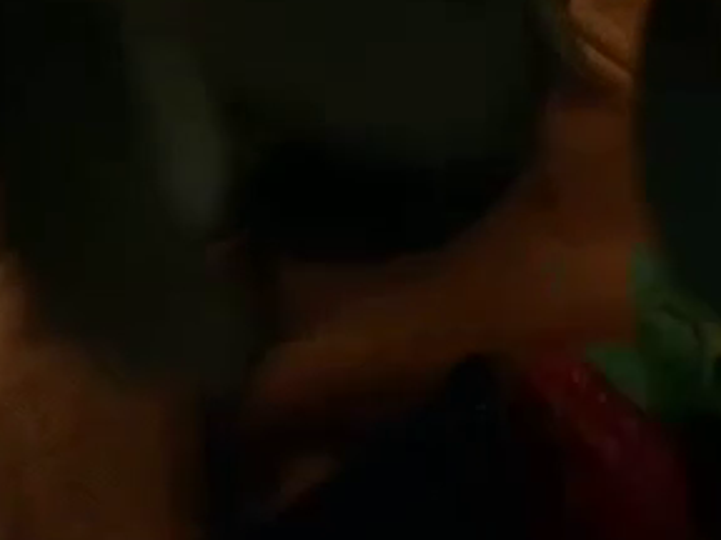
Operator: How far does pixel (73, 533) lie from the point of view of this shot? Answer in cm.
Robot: 11.0 cm
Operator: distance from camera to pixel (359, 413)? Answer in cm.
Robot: 12.0 cm
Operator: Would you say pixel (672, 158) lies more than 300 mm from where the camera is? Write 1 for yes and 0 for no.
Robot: 0
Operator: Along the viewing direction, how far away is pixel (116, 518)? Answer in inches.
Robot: 4.4 in
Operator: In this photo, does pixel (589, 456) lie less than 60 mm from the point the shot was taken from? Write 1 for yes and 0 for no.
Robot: 0
